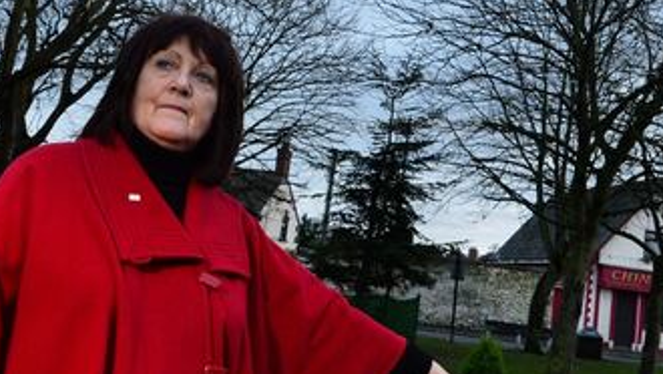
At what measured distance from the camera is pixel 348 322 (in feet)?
8.39

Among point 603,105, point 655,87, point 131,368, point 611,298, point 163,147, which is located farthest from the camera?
point 611,298

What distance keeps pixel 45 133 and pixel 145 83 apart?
2328cm

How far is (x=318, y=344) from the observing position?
250cm

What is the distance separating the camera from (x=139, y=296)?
6.49ft

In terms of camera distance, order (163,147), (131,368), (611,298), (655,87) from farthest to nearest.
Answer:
(611,298), (655,87), (163,147), (131,368)

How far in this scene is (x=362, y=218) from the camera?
23289mm

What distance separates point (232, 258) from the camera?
2.24 meters

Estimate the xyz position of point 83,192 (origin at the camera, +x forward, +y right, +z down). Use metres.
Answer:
(2.08, -0.56, 0.01)

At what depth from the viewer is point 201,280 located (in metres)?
2.11

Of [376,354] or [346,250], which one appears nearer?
[376,354]

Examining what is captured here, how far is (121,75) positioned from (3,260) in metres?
0.62

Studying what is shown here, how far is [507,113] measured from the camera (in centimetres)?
1453

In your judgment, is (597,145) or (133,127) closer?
(133,127)

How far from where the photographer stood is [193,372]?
198 cm

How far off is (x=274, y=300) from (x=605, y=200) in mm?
12172

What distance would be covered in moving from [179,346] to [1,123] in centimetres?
2316

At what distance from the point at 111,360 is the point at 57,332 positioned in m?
0.12

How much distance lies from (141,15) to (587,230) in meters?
10.5

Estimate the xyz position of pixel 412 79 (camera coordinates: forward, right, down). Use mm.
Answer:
(14426, 1371, -1763)

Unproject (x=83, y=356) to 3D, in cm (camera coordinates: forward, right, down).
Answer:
(187, -50, 35)

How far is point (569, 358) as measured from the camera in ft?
43.8

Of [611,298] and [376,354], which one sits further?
[611,298]
